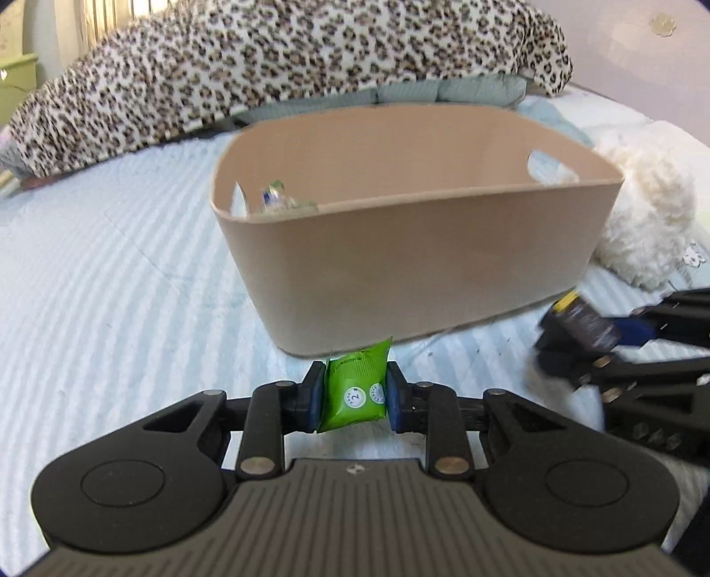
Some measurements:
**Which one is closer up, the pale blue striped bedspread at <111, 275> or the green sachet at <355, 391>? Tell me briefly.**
Should be the green sachet.

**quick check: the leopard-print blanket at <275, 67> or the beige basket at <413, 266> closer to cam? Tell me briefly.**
The beige basket, I think.

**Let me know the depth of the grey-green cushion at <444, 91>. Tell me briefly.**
About 62.9 cm.

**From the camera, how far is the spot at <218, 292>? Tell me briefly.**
About 26.0 cm from the camera.

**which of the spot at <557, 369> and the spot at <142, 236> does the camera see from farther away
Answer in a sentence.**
The spot at <142, 236> is the farther one.

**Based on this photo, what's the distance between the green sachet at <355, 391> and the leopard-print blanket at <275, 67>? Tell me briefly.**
Around 61.4 cm.

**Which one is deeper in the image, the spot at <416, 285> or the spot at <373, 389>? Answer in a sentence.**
It would be the spot at <416, 285>.

